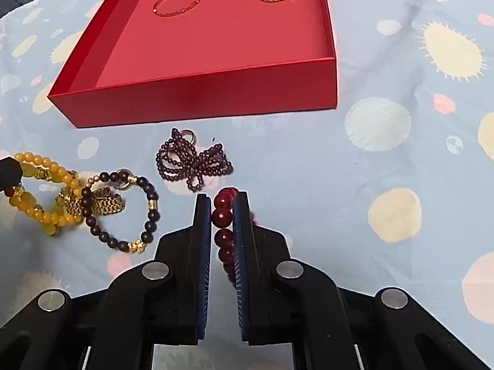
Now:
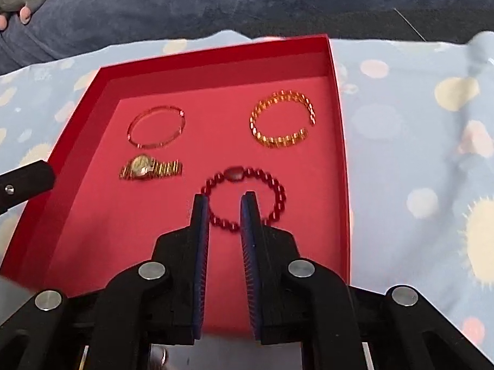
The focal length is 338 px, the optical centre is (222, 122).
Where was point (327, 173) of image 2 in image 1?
[313, 12]
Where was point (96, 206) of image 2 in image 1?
[130, 56]
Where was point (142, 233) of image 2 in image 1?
[171, 63]
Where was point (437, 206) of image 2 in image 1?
[400, 27]
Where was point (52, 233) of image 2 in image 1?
[92, 77]
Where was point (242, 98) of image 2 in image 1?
out of view
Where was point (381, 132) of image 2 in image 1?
out of view
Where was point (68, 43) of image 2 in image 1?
out of view
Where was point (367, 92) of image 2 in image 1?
out of view
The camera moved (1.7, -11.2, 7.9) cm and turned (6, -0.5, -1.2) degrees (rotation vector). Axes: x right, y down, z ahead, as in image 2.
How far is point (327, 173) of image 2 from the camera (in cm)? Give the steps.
In image 1: (313, 12)
Lens distortion: too large to triangulate
Depth ≈ 24.3 cm
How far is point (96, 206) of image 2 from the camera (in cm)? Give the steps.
In image 1: (130, 56)
Lens distortion: too large to triangulate
Depth ≈ 28.2 cm
